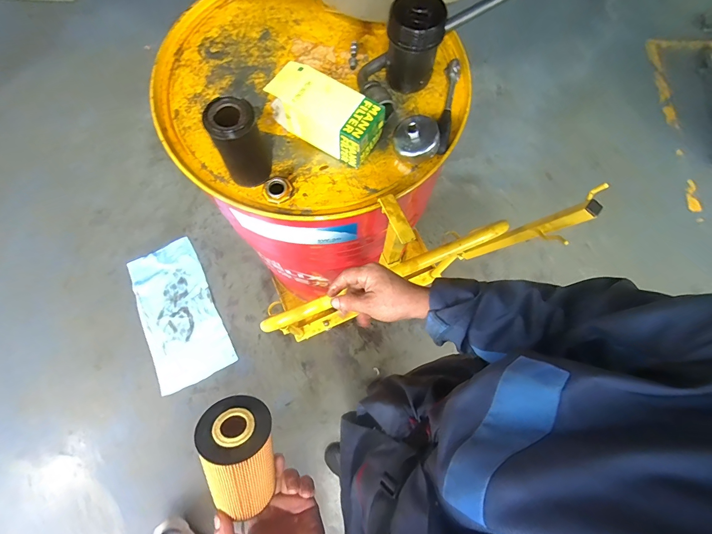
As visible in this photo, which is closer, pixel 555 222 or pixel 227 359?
pixel 555 222

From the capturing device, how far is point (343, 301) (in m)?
0.47

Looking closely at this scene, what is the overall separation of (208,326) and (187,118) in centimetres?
99.8

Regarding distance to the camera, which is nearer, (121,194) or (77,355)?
(77,355)

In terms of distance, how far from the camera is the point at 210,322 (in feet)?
4.65

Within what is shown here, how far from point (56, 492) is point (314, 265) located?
53.33 inches

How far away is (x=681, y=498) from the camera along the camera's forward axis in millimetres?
157

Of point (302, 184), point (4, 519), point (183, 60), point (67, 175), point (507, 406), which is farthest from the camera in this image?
point (67, 175)

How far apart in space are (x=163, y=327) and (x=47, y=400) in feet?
1.55

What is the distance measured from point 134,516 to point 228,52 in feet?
5.03

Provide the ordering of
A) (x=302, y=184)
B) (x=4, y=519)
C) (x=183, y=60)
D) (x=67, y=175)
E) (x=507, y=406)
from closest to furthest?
(x=507, y=406) → (x=302, y=184) → (x=183, y=60) → (x=4, y=519) → (x=67, y=175)

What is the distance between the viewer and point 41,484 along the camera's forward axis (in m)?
1.28

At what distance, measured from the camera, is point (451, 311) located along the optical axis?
1.364 ft

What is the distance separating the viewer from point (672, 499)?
15.8 cm

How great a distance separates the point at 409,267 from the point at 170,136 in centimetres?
49.2

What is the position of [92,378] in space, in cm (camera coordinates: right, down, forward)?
(-102.2, 43.0, 133.2)

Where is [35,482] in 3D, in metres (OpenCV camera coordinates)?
(-1.215, 0.818, 1.302)

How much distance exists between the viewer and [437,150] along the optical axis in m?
0.58

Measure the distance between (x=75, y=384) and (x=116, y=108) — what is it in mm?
1283

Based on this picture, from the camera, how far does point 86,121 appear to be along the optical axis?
5.449 ft

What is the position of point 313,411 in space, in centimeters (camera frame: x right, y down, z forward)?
(-16.6, 56.0, 133.0)

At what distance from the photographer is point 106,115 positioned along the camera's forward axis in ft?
5.48
